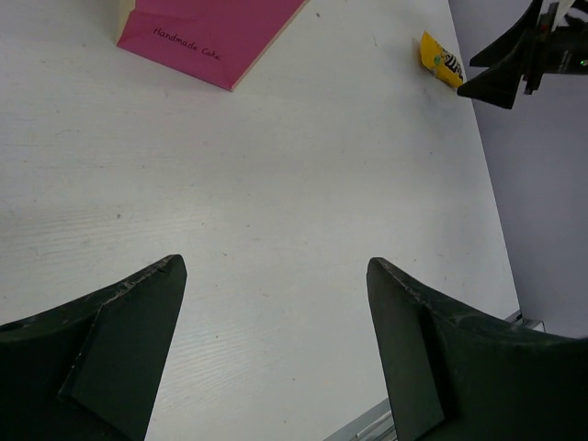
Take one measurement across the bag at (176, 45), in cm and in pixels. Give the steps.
True size: about 12.5 cm
Opposite edges: (117, 45), (269, 45)
Size in the image = 269 - 117 = 152 px
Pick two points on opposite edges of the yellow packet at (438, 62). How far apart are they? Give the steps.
True size: about 4.2 cm
Opposite edges: (432, 71), (448, 52)
Size in the image = sqrt((448 - 432)^2 + (71 - 52)^2) = 25 px
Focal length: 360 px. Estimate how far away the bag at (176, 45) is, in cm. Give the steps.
Depth = focal length * true size / size in the image = 360 * 12.5 / 152 = 29.6 cm
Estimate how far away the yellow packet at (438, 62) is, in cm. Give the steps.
Depth = focal length * true size / size in the image = 360 * 4.2 / 25 = 60.5 cm
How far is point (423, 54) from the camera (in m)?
0.57
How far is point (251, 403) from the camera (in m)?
0.32
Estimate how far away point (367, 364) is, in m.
0.41
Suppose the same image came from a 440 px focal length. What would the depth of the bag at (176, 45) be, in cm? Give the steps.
Depth = focal length * true size / size in the image = 440 * 12.5 / 152 = 36.2 cm
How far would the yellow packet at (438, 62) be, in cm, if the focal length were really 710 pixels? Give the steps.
Depth = focal length * true size / size in the image = 710 * 4.2 / 25 = 119.3 cm
